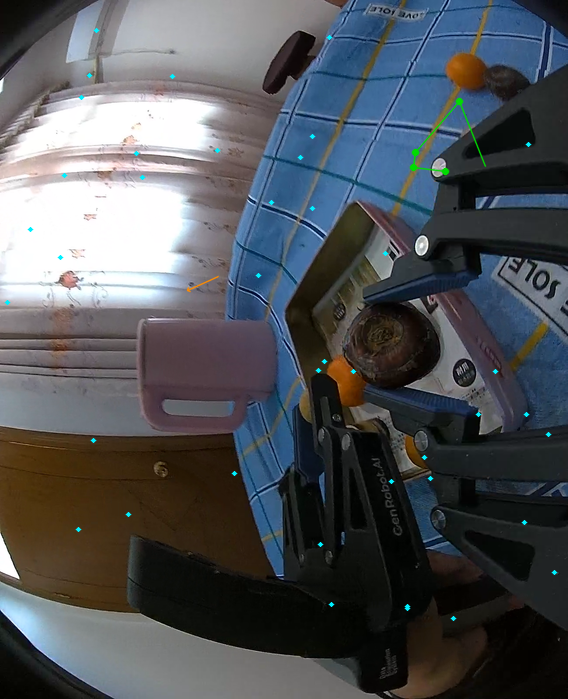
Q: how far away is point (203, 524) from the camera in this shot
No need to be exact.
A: About 81cm from the camera.
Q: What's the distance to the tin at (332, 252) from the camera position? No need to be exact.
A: Looks like 24cm.
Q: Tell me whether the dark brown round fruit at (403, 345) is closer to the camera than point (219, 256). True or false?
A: True
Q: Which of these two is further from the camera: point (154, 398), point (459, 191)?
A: Point (154, 398) is the farther one.
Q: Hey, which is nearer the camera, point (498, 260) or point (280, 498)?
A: The nearer one is point (498, 260).
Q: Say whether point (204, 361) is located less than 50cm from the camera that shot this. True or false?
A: True
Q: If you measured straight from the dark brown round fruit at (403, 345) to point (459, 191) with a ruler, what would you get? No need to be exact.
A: approx 6cm
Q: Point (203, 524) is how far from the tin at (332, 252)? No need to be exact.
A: About 104cm.
